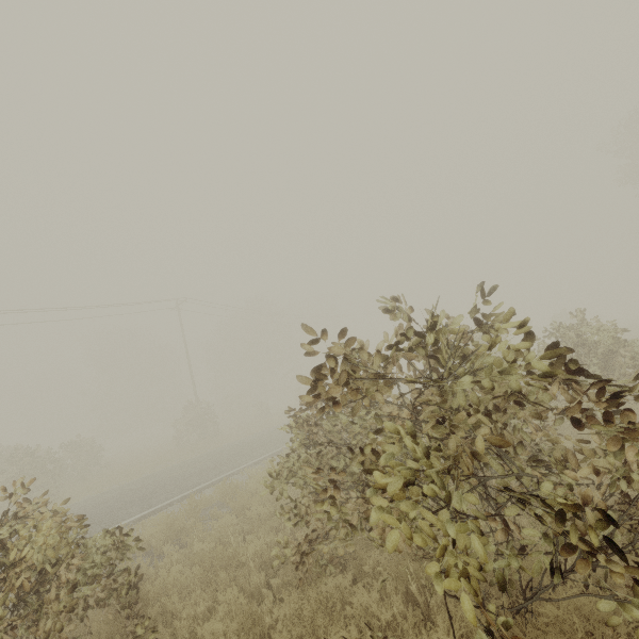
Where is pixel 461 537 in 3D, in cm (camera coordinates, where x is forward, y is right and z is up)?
(243, 103, -159)

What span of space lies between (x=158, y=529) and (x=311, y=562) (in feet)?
17.3

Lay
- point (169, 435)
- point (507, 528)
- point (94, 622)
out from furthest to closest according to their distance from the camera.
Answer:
point (169, 435) > point (94, 622) > point (507, 528)

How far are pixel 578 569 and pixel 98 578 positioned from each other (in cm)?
548

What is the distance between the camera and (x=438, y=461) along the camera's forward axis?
100 inches

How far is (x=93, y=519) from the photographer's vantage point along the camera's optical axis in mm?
11083

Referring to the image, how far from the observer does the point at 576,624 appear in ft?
9.59

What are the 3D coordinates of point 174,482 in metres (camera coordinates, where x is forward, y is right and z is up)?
(13.57, -5.82, -6.60)

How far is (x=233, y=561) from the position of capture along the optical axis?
5888mm

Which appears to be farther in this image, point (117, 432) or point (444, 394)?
point (117, 432)

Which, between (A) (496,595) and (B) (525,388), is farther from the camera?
(A) (496,595)

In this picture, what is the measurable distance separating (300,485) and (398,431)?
126 inches

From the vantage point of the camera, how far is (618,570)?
2029 mm

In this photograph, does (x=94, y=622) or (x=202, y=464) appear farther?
(x=202, y=464)

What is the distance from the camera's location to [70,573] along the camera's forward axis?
4.14 metres

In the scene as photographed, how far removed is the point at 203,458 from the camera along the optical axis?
58.3ft

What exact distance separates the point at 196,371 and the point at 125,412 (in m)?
25.0

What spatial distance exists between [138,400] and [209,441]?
92.5 ft

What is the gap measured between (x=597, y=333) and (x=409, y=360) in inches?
320

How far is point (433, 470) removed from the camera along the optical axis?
2420 mm

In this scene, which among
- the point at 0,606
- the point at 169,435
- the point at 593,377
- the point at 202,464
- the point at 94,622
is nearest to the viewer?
the point at 593,377
